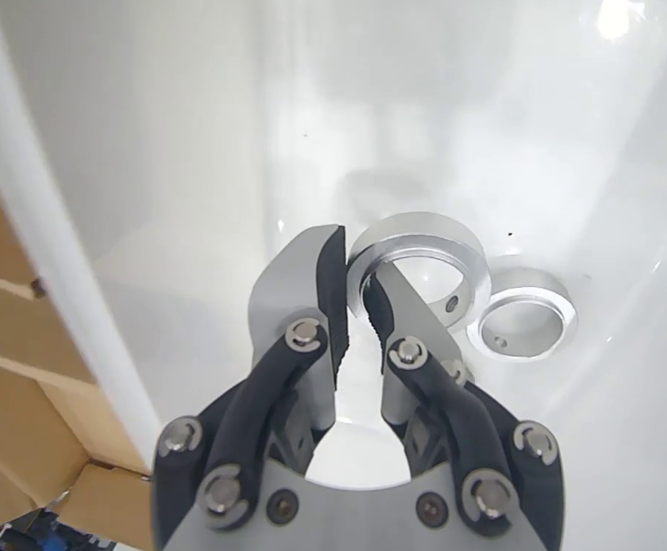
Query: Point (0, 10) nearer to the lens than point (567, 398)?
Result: yep
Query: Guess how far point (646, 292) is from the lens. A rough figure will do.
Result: around 0.15 m
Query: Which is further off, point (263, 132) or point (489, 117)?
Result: point (263, 132)
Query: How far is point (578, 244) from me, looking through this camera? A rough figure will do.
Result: around 0.14 m
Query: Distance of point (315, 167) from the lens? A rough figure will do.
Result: around 0.15 m
